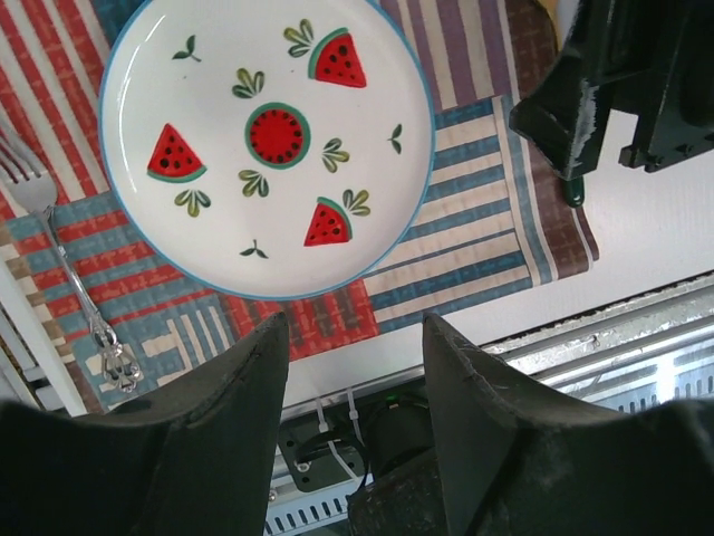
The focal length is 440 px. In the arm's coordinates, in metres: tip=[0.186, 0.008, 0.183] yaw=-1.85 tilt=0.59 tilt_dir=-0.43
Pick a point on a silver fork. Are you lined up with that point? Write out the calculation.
Silver fork: at (23, 172)
Spot straight below the gripper: (333, 228)
Gap right in the picture ≈ -0.195 m
Gap up in the picture ≈ 0.042 m
Picture right, in the arm's axes = (cos(yaw), sin(yaw)) = (cos(-1.85), sin(-1.85)) = (-0.276, -0.961)
Picture up, in the arm's axes = (-sin(yaw), cos(yaw)) = (0.961, -0.276)
Move = gap right × picture right + gap up × picture up = -0.195 × (-0.276, -0.961) + 0.042 × (0.961, -0.276) = (0.094, 0.176) m
New position = tip + move = (0.186, 0.008) + (0.094, 0.176) = (0.280, 0.184) m
Distance to move = √(0.094² + 0.176²) = 0.200 m
Lined up (within 0.02 m)? 0.200 ≥ 0.02, so no
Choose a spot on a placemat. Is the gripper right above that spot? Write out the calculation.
Placemat: at (494, 233)
Spot straight below the gripper: (333, 228)
Gap right in the picture ≈ 0.122 m
Gap up in the picture ≈ -0.010 m
Picture right, in the arm's axes = (cos(yaw), sin(yaw)) = (cos(-1.85), sin(-1.85)) = (-0.276, -0.961)
Picture up, in the arm's axes = (-sin(yaw), cos(yaw)) = (0.961, -0.276)
Move = gap right × picture right + gap up × picture up = 0.122 × (-0.276, -0.961) + (-0.010) × (0.961, -0.276) = (-0.043, -0.114) m
New position = tip + move = (0.186, 0.008) + (-0.043, -0.114) = (0.143, -0.106) m
Distance to move = √((-0.043)² + (-0.114)²) = 0.122 m
Lined up (within 0.02 m)? 0.122 ≥ 0.02, so no
